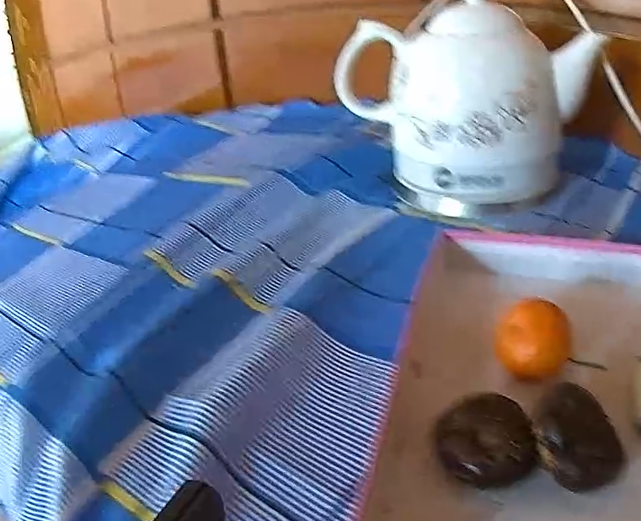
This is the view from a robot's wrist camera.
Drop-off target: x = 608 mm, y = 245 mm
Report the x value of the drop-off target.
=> The x value of the drop-off target is 608 mm.
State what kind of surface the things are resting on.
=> A cloth-covered surface
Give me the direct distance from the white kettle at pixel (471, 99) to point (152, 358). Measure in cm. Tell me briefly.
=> 28.9 cm
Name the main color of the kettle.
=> White
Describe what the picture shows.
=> A white kettle with a floral pattern stands on a blue checked cloth near a shallow box holding an orange fruit and two dark, roundish items, with a brown tiled or paneled wall behind.
